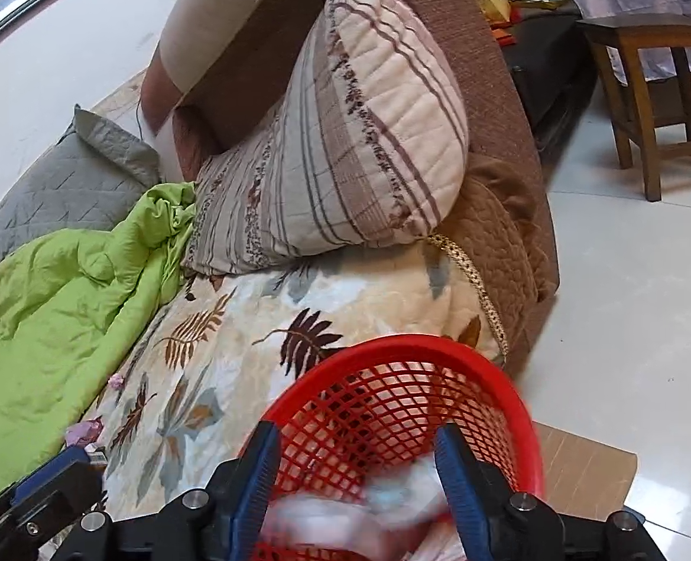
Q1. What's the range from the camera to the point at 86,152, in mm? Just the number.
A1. 813

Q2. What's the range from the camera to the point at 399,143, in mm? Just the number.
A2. 289

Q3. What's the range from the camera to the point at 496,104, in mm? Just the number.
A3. 416

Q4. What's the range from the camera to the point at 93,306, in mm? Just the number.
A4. 704

